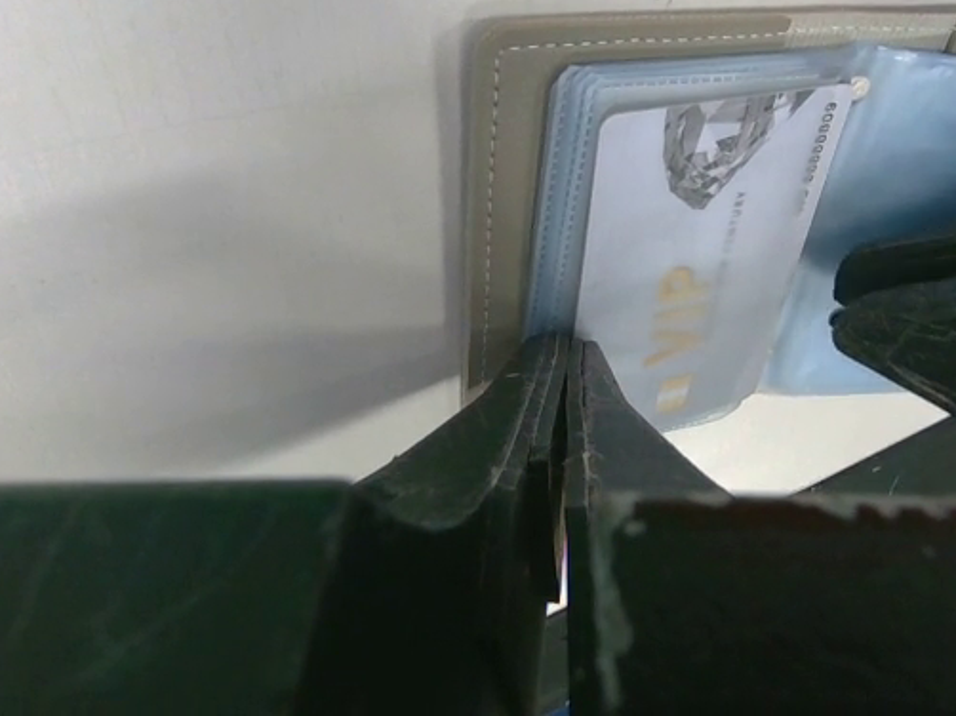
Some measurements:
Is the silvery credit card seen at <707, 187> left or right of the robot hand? right
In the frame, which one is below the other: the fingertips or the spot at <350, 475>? the spot at <350, 475>
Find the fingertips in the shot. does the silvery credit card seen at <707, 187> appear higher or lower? higher
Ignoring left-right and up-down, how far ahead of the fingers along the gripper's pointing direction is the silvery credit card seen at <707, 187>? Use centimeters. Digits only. 1.7
